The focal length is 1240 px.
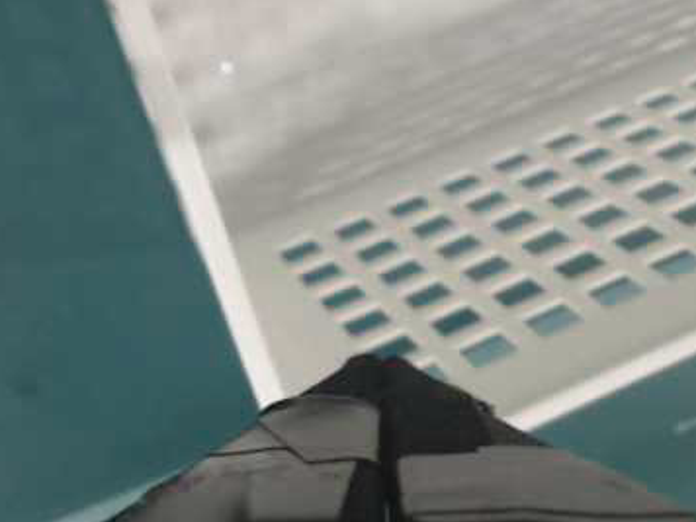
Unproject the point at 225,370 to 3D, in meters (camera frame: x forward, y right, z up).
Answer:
(0.352, -0.034, -0.031)

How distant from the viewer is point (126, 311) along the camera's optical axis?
0.34 meters

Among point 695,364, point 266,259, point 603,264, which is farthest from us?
point 695,364

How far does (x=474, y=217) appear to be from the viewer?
32.0cm

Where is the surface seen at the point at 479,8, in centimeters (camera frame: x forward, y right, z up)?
(34.3, 3.6, 6.9)

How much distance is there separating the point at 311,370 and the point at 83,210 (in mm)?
88

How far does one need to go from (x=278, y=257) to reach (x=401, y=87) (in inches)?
2.35

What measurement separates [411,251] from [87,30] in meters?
0.10

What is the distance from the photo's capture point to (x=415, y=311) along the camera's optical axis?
0.942ft

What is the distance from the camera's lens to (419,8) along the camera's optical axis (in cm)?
33.7

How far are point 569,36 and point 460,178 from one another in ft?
0.18

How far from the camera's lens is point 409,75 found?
342 millimetres

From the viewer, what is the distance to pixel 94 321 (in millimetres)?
335

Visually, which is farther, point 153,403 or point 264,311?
point 153,403

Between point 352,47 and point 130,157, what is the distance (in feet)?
0.21

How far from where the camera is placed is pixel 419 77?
34.3 centimetres

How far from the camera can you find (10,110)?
0.31 m

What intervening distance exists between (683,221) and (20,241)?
0.17 meters

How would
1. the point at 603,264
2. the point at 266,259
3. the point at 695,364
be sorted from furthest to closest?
the point at 695,364 → the point at 266,259 → the point at 603,264

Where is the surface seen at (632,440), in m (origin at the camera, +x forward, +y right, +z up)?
(0.405, 0.094, -0.059)

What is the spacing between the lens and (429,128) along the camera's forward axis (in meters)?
0.35

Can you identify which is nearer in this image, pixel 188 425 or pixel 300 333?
pixel 300 333

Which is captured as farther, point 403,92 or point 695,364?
point 695,364
